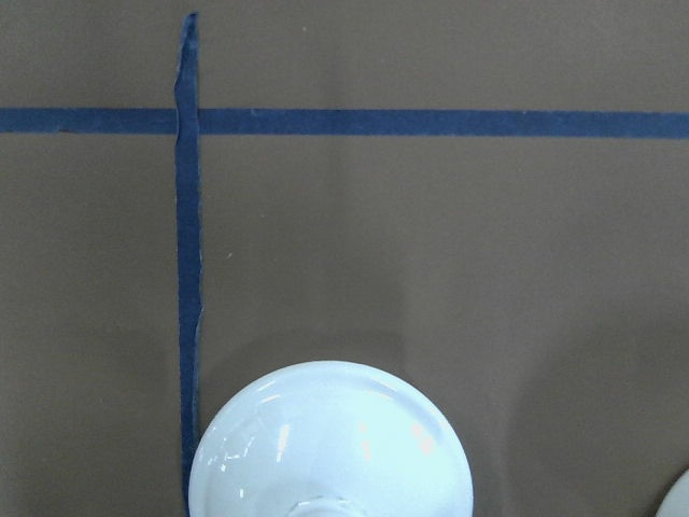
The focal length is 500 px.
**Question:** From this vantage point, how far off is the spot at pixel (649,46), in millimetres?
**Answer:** Somewhere near 182 millimetres.

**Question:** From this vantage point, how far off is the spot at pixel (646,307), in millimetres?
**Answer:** Somewhere near 191 millimetres.

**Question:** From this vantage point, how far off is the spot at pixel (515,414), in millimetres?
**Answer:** Somewhere near 196 millimetres.

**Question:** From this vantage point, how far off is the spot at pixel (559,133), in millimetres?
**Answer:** Somewhere near 186 millimetres.

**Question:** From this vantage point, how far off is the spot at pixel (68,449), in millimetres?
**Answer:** Somewhere near 200 millimetres.

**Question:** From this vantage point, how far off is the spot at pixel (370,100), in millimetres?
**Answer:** Somewhere near 186 millimetres.

